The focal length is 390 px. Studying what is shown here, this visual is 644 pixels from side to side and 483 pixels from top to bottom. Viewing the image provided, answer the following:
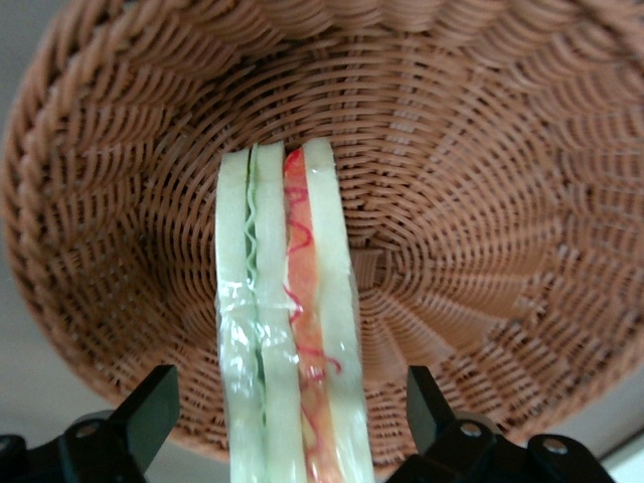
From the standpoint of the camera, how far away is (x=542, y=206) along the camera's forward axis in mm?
191

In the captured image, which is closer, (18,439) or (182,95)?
(18,439)

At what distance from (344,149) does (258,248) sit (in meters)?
0.064

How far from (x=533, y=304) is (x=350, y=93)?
160 millimetres

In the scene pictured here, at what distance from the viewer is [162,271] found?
0.208 meters

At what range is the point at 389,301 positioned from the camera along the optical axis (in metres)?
0.225

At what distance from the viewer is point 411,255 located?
208 millimetres

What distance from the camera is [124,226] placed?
18.6cm

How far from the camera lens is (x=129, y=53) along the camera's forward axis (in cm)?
12.2

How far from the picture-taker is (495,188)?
18.4 centimetres

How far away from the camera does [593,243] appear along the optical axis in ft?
0.624

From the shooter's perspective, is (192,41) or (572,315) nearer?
(192,41)

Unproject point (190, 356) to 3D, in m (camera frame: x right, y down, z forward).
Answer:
(-0.081, 0.066, 0.235)

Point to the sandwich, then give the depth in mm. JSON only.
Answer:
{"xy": [286, 321], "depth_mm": 136}

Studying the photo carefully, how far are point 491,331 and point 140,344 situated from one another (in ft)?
0.676

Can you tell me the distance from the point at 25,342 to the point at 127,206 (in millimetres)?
152

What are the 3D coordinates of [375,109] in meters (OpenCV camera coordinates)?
(0.022, -0.058, 0.164)

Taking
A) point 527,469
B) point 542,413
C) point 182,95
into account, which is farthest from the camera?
point 542,413
